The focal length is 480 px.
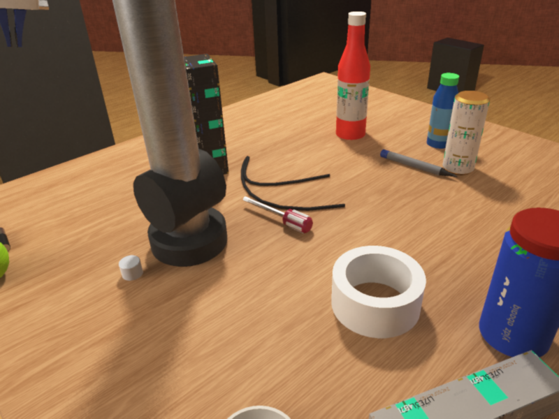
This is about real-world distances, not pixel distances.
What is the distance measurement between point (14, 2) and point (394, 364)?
2.346ft

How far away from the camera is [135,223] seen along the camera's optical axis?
0.733 metres

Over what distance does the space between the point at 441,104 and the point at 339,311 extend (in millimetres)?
490

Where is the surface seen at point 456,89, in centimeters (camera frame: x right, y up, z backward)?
(31.6, 21.5, -85.2)

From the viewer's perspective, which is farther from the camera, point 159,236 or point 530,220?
point 159,236

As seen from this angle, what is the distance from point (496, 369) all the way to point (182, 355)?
0.320m

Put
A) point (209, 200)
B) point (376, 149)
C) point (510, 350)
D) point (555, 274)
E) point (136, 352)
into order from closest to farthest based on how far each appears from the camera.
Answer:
point (555, 274) → point (510, 350) → point (136, 352) → point (209, 200) → point (376, 149)

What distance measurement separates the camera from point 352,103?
0.904 meters

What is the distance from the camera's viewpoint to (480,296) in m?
0.582

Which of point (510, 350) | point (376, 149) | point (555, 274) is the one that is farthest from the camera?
point (376, 149)

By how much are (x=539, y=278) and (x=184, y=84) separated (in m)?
0.420

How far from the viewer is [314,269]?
63.3 cm

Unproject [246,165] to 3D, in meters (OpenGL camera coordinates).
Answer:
(-0.060, 0.079, -0.863)

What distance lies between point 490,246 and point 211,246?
0.383m

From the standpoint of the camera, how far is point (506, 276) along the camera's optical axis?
46.5 centimetres

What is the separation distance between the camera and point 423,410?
0.417m

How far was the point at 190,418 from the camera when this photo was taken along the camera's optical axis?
18.13 inches

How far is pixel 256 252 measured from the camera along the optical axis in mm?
666

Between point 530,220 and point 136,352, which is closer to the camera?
point 530,220

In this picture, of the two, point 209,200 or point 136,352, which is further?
point 209,200

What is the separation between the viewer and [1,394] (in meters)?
0.490

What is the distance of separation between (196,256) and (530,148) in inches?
25.94

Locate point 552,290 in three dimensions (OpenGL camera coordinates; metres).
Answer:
(0.253, -0.075, -0.442)
